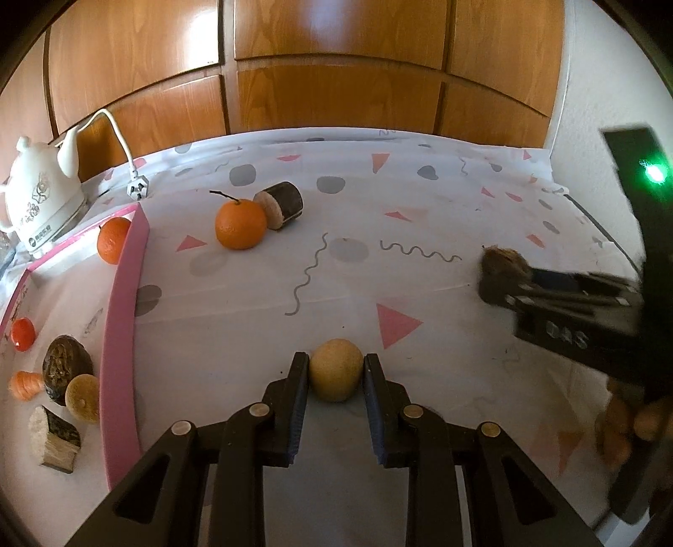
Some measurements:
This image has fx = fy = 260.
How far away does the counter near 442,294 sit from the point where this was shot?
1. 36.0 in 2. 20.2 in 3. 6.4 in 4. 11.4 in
3
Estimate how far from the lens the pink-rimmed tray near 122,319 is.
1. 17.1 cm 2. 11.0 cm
2
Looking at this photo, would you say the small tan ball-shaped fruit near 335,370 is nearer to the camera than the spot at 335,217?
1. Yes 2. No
1
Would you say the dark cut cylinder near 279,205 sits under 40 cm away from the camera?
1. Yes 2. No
1
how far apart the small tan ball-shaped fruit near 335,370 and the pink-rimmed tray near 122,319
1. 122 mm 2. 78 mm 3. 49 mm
1
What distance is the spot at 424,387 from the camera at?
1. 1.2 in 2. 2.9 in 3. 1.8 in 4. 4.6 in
4
